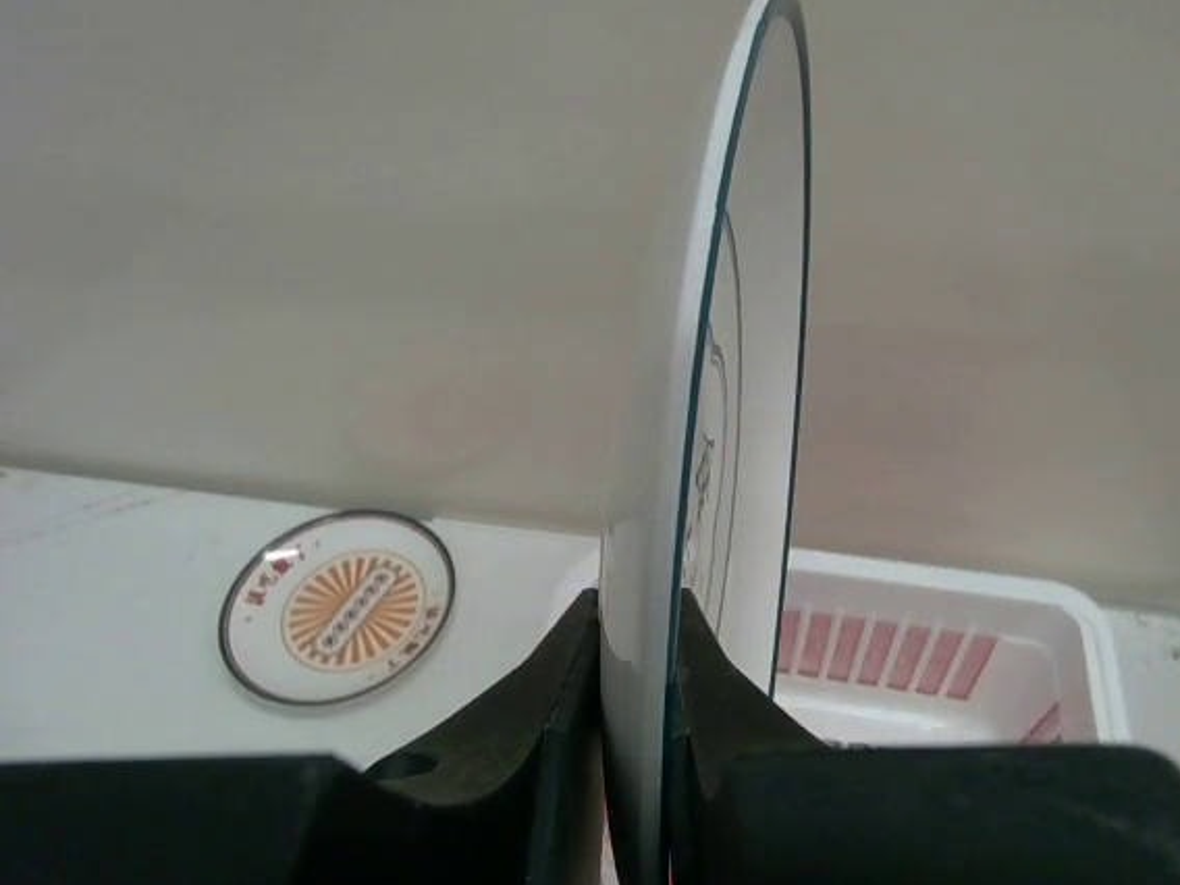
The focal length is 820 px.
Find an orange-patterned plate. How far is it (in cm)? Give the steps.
Position in the image: (343, 599)
Endpoints: (235, 674), (438, 539)
Size in the image = √((438 - 235)² + (674 - 539)²) = 244 px
Physical size ≈ 17.6 cm
Distance = focal length · physical size / size in the image = 820 · 17.6 / 244 = 59.1 cm
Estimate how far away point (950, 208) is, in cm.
42.4
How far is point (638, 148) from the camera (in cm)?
42.5
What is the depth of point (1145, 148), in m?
0.386
